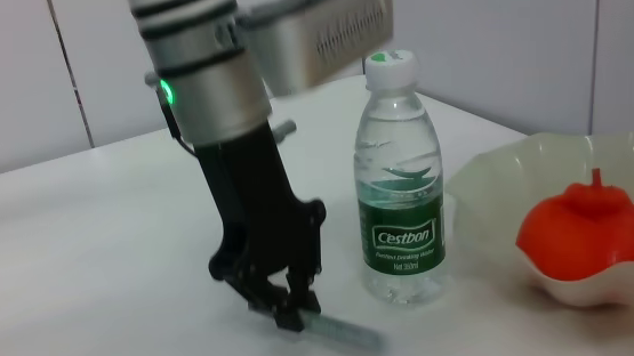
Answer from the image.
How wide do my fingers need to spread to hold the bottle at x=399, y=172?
Approximately 2.3in.
